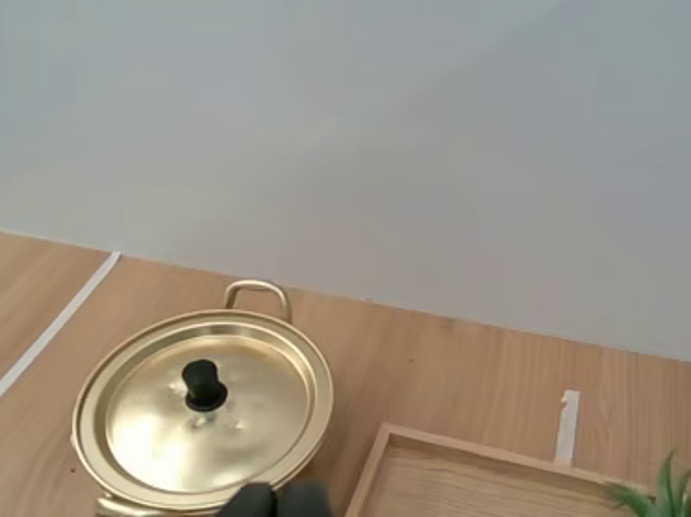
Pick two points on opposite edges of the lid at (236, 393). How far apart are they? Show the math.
Real span ≈ 16.6 cm
Edge pixels: (89, 469), (318, 352)
Apparent span = sqrt((318 - 89)^2 + (469 - 352)^2) = 257 px
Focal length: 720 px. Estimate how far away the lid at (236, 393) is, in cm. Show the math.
Distance from the camera = focal length * real span / apparent span = 720 * 16.6 / 257 = 46.5 cm
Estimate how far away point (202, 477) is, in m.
0.435
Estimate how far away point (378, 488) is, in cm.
49.8
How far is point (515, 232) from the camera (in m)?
0.553
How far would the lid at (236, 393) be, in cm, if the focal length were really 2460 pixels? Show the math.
Distance from the camera = focal length * real span / apparent span = 2460 * 16.6 / 257 = 158.9 cm
